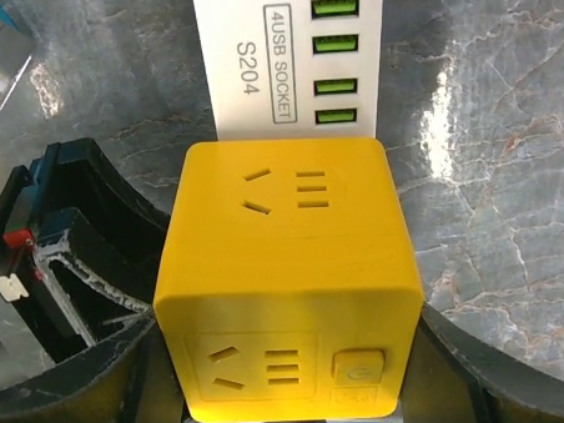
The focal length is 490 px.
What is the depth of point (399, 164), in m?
0.227
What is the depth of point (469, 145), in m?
0.217
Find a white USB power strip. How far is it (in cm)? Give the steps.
Location: (288, 1)
Edges: (200, 34), (379, 34)
Span in pixels = 379 - 200 = 179 px
True span ≈ 4.8 cm
Depth = focal length * true span / span in pixels = 490 * 4.8 / 179 = 13.1 cm
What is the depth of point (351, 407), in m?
0.130
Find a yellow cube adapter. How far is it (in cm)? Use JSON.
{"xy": [288, 301], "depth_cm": 10.6}
